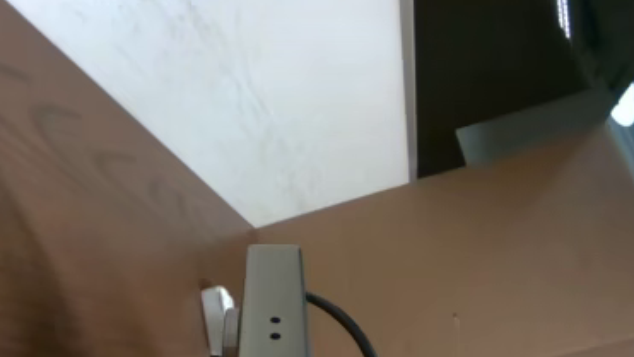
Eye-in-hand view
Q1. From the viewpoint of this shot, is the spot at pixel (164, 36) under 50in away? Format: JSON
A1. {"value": true}

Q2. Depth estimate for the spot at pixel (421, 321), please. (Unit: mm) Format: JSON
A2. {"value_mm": 1116}

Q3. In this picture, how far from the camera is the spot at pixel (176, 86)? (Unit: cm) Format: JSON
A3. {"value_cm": 69.1}

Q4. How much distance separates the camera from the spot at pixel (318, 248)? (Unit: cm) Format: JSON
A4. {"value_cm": 121.5}

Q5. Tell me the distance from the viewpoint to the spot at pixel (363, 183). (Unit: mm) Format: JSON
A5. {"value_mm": 1182}

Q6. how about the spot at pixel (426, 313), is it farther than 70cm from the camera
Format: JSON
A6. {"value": true}

